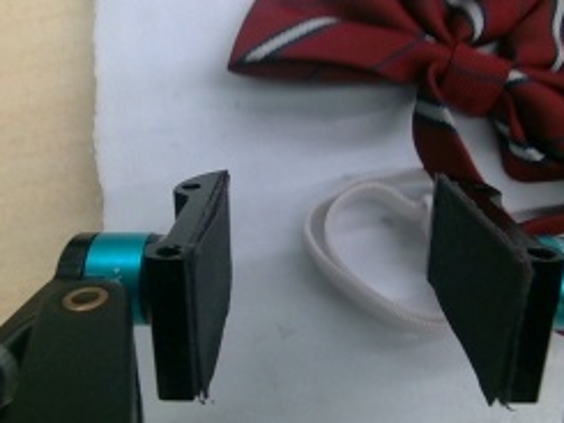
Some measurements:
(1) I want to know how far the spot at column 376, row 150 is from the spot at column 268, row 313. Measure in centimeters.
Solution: 5.5 centimetres
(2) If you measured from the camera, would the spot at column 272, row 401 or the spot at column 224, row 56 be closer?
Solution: The spot at column 272, row 401
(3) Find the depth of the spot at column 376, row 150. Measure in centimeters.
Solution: 14.4 centimetres
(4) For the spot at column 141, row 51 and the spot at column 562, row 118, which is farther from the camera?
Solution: The spot at column 141, row 51
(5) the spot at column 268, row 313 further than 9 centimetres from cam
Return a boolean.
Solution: True
